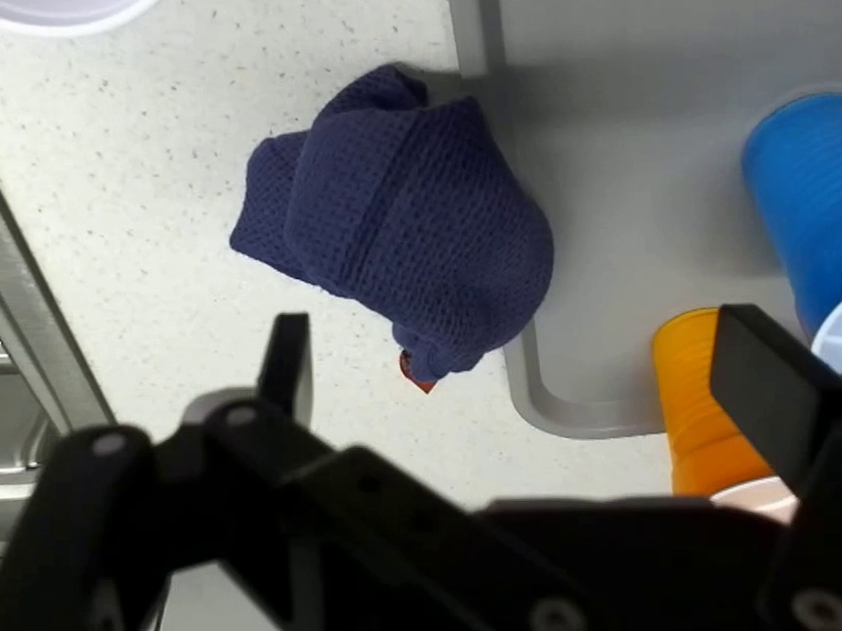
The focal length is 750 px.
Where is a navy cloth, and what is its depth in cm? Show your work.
Location: (390, 215)
Edges: (348, 296), (481, 111)
Apparent size = √((481 - 348)² + (296 - 111)²) = 228 px
True size ≈ 9.1 cm
Depth = focal length × true size / apparent size = 750 × 9.1 / 228 = 29.9 cm
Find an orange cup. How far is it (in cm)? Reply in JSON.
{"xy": [717, 460], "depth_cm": 35.6}
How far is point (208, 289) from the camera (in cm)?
43.5
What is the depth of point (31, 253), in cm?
42.2
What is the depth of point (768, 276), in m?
0.415
